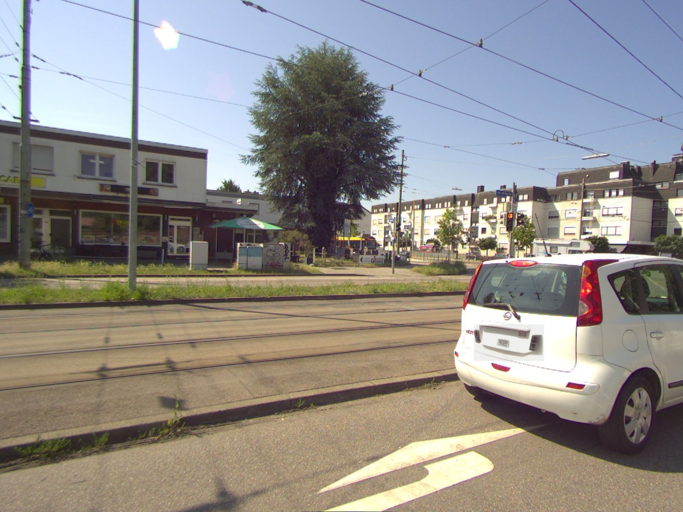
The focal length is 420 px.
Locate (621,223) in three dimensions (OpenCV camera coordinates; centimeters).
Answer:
(4155, -465, 6123)

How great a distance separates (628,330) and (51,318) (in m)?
8.69

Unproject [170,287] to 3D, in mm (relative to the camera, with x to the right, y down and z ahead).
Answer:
(-4226, 765, 10545)

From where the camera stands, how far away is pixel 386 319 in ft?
28.1

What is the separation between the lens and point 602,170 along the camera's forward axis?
66683 mm

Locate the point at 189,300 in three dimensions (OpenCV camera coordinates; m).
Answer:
(-3.61, 1.01, 10.07)

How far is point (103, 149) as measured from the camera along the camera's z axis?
79.6 ft

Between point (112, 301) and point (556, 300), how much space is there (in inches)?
356

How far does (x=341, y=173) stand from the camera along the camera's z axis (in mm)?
34047

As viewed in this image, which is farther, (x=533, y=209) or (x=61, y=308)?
(x=533, y=209)

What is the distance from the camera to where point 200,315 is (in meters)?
8.48

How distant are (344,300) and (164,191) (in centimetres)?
1874

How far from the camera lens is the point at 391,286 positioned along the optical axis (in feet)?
43.5

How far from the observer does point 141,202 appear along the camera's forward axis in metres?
27.1

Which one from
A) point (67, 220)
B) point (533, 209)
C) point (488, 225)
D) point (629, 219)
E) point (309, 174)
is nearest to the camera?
point (67, 220)

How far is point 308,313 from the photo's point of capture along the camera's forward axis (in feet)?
29.5

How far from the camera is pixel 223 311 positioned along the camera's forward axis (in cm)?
895

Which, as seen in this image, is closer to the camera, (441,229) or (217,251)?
(217,251)

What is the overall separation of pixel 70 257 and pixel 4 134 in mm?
6792

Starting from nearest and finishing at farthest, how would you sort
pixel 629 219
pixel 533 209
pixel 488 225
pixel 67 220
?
pixel 67 220
pixel 629 219
pixel 533 209
pixel 488 225

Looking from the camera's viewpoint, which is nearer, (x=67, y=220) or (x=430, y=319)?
(x=430, y=319)

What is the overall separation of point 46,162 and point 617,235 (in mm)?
68858

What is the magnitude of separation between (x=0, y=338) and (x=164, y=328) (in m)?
2.12
